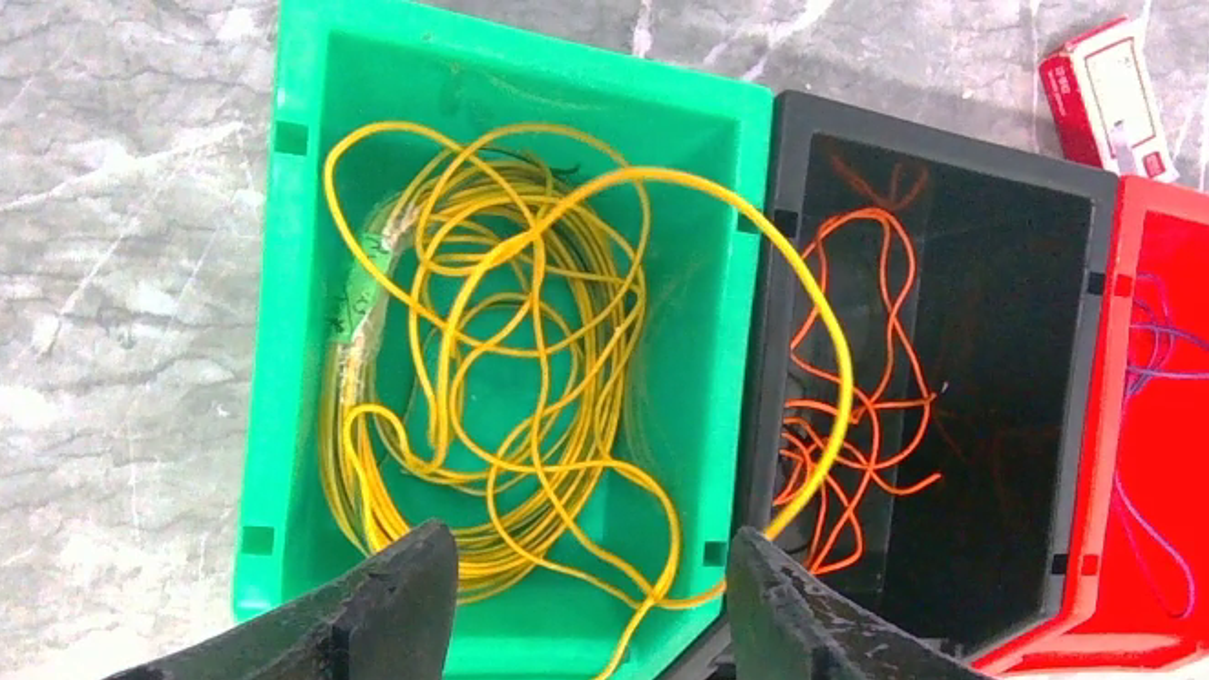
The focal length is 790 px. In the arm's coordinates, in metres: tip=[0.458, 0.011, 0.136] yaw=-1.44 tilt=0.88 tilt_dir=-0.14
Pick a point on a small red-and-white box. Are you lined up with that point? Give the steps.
Small red-and-white box: at (1094, 77)
Where the gripper would land, going straight down: (498, 480)
Error right in the picture ≈ 0.239 m
Error up in the picture ≈ 0.159 m
Picture right, in the arm's axes = (cos(yaw), sin(yaw)) = (cos(-1.44), sin(-1.44)) = (0.130, -0.991)
Picture up, in the arm's axes = (-sin(yaw), cos(yaw)) = (0.991, 0.130)
Move = error right · picture right + error up · picture up = 0.239 · (0.130, -0.991) + 0.159 · (0.991, 0.130) = (0.189, -0.216) m
Target = tip + move = (0.458, 0.011) + (0.189, -0.216) = (0.647, -0.205) m
Length of the move = √(0.189² + (-0.216)²) = 0.287 m
Lined up (within 0.02 m)? 0.287 ≥ 0.02, so no
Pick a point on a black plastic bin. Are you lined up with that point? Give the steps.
Black plastic bin: at (1009, 211)
Where the gripper would land, going straight down: (498, 480)
Error right in the picture ≈ 0.161 m
Error up in the picture ≈ 0.091 m
Picture right, in the arm's axes = (cos(yaw), sin(yaw)) = (cos(-1.44), sin(-1.44)) = (0.130, -0.991)
Picture up, in the arm's axes = (-sin(yaw), cos(yaw)) = (0.991, 0.130)
Move = error right · picture right + error up · picture up = 0.161 · (0.130, -0.991) + 0.091 · (0.991, 0.130) = (0.111, -0.148) m
Target = tip + move = (0.458, 0.011) + (0.111, -0.148) = (0.569, -0.137) m
Length of the move = √(0.111² + (-0.148)²) = 0.185 m
Lined up (within 0.02 m)? 0.185 ≥ 0.02, so no
